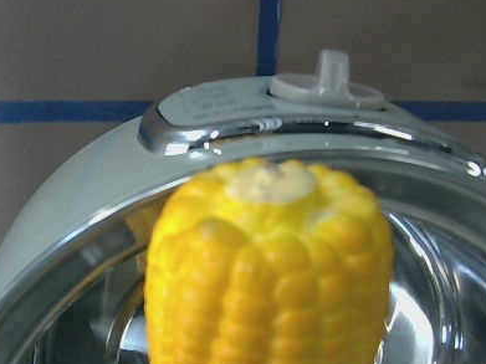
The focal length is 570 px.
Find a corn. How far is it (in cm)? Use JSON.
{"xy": [267, 278], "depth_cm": 9.8}
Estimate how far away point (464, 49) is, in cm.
28.2
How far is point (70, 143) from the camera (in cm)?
27.5
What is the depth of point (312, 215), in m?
0.10
